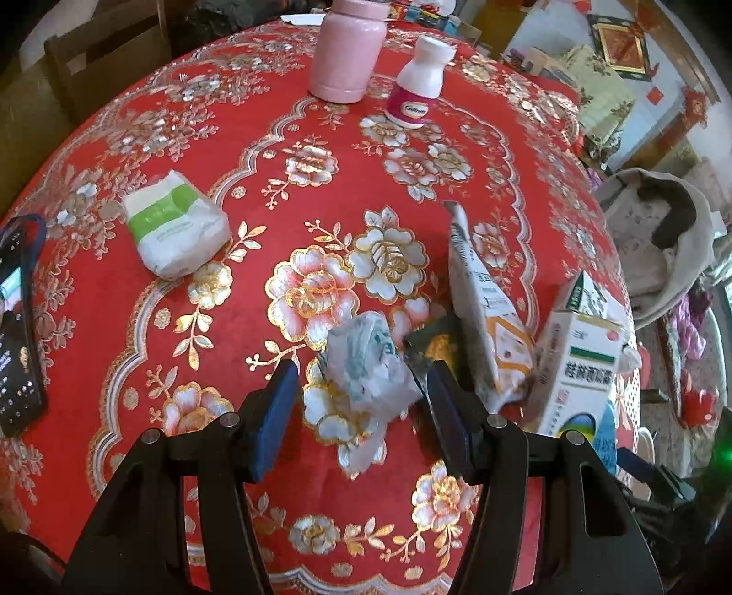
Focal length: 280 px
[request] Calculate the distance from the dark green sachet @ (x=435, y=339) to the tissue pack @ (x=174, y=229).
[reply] roughly 0.161 metres
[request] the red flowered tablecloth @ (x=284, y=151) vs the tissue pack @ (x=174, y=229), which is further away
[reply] My answer is the red flowered tablecloth.
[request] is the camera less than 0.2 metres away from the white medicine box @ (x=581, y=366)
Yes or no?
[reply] Yes
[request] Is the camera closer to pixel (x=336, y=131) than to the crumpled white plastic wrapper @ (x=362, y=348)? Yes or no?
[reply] No
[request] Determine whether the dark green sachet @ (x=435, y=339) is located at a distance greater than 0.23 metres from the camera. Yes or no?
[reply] No
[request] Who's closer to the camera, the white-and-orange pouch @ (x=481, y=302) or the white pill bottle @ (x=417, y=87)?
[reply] Closer: the white-and-orange pouch
